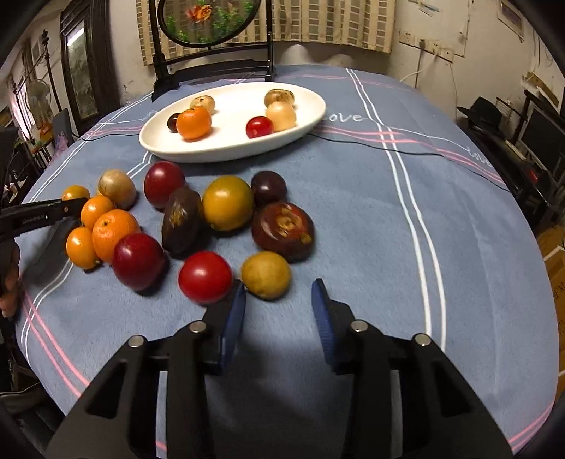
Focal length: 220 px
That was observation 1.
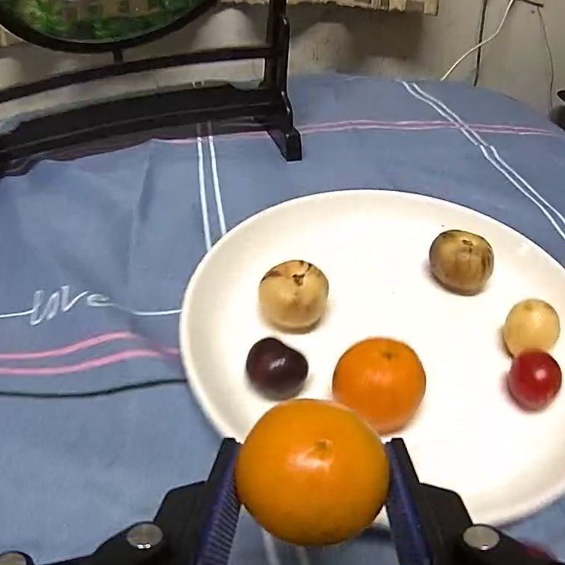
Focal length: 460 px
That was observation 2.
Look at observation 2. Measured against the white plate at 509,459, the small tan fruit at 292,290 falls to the left in the image.
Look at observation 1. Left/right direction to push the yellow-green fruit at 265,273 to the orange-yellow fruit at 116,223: left.
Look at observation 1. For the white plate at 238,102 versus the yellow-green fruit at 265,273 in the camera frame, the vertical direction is up.
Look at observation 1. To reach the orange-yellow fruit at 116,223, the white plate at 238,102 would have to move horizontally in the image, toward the left.
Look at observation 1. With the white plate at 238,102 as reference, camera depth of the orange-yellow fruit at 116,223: closer.
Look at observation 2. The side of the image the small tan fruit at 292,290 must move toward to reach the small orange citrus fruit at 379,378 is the right.
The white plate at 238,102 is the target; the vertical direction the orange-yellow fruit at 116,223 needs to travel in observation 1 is up.
